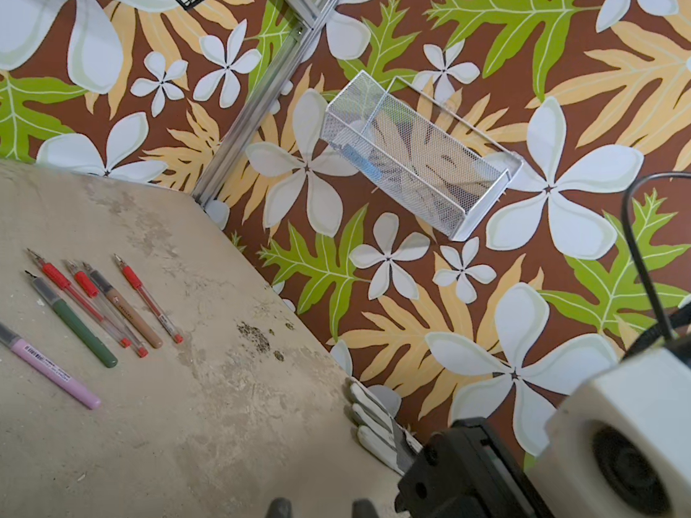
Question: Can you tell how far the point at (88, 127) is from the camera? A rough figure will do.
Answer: 0.60 m

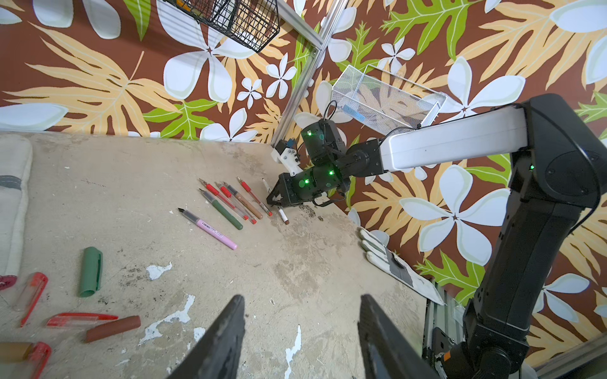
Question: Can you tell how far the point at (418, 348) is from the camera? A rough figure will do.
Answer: 0.42 m

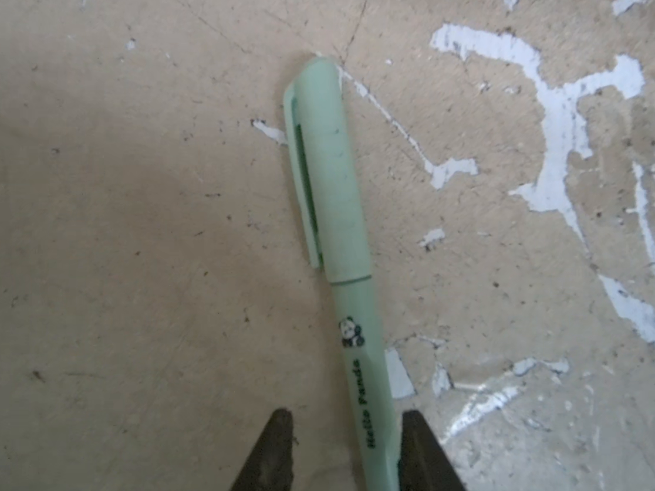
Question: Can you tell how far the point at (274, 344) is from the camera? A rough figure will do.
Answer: 0.12 m

